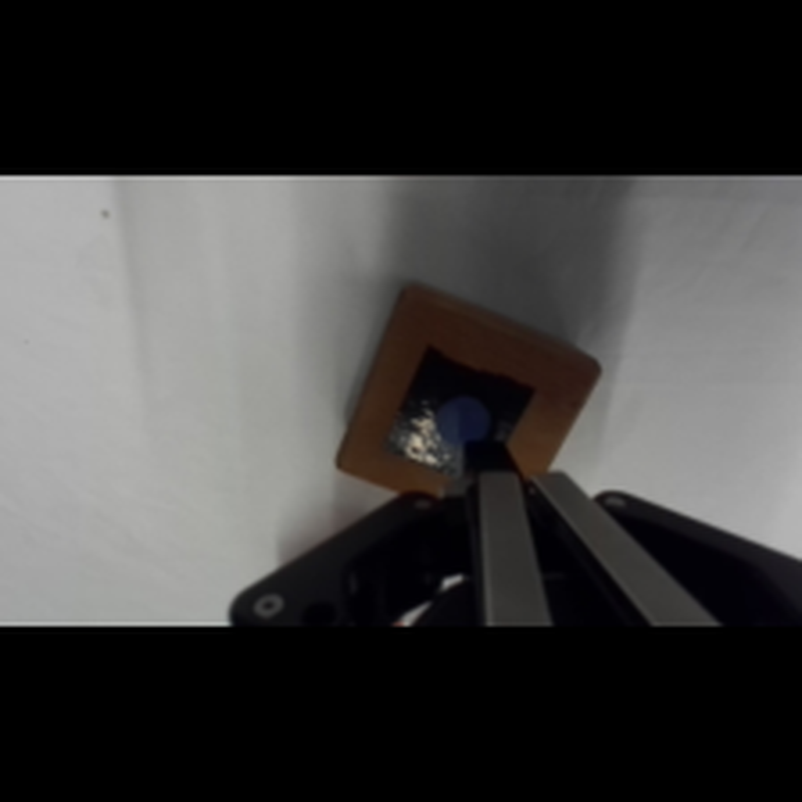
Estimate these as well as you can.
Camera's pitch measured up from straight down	18 degrees
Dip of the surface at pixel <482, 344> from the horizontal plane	4 degrees
